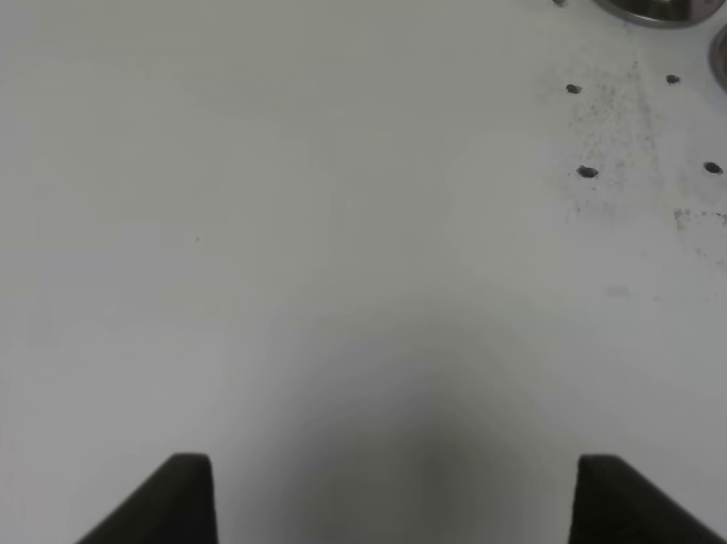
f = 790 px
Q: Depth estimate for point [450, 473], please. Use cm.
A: 32.0cm
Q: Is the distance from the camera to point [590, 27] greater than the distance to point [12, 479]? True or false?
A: true
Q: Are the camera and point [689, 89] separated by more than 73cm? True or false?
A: false
